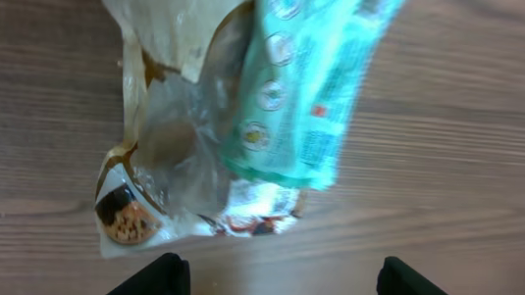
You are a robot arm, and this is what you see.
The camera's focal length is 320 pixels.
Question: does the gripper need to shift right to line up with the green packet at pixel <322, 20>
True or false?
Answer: True.

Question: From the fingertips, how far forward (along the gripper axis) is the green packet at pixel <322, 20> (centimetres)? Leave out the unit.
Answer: 7.7

